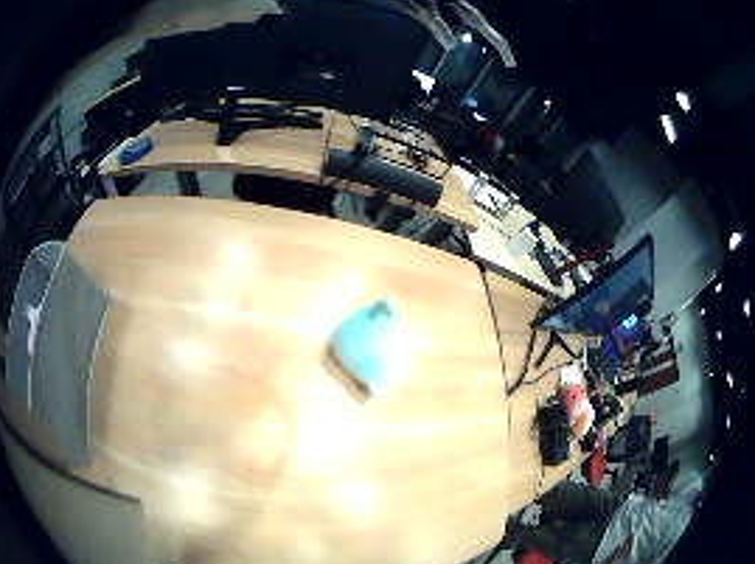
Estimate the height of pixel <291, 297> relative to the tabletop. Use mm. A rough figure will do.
0 mm

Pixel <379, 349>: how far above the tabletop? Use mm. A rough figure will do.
87 mm

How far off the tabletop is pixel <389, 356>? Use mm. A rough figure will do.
86 mm

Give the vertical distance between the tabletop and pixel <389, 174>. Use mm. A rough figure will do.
115 mm

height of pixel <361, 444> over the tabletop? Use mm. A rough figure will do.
0 mm

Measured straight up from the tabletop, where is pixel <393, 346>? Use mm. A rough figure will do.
89 mm

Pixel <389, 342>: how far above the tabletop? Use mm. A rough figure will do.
90 mm

